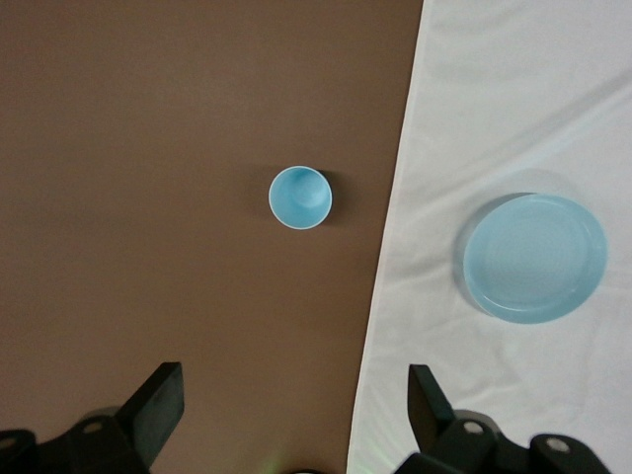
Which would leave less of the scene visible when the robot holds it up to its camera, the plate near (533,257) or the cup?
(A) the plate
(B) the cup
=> A
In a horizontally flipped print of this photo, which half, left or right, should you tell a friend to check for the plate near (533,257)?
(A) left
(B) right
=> A
